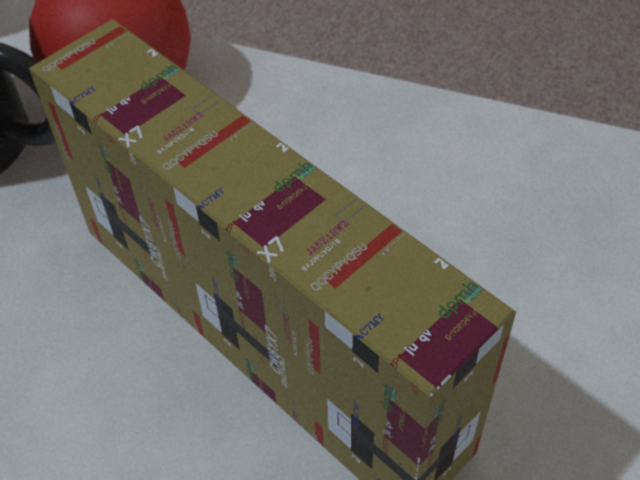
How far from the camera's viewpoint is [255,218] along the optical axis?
0.26m

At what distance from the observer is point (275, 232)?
253 mm

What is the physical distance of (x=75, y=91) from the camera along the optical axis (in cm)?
29.0

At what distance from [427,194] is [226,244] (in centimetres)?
14.0

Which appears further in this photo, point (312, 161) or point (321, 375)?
point (312, 161)

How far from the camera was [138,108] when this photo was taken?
285 millimetres

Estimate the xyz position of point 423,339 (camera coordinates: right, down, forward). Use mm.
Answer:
(27, 26, 231)

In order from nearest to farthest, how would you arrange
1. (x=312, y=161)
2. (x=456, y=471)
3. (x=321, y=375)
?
(x=321, y=375) → (x=456, y=471) → (x=312, y=161)

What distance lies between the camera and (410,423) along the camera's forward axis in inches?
9.48

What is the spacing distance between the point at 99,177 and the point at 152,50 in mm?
48

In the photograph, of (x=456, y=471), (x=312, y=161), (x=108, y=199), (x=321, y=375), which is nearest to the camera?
(x=321, y=375)

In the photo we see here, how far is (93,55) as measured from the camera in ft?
0.99

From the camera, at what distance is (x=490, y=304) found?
23.7 centimetres

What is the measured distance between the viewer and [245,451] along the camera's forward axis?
1.020ft

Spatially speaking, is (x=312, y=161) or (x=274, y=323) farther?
(x=312, y=161)

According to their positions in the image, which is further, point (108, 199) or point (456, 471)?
point (108, 199)

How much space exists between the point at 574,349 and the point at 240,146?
15.0 centimetres

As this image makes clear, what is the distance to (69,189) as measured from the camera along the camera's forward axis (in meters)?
0.39

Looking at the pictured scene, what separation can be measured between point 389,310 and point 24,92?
0.26m

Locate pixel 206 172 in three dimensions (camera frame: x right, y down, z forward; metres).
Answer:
(-0.034, -0.020, 0.268)

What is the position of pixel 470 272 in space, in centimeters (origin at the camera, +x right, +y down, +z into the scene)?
(6.0, 1.3, 35.5)

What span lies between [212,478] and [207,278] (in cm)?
7.0

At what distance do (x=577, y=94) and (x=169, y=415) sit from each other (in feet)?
4.65
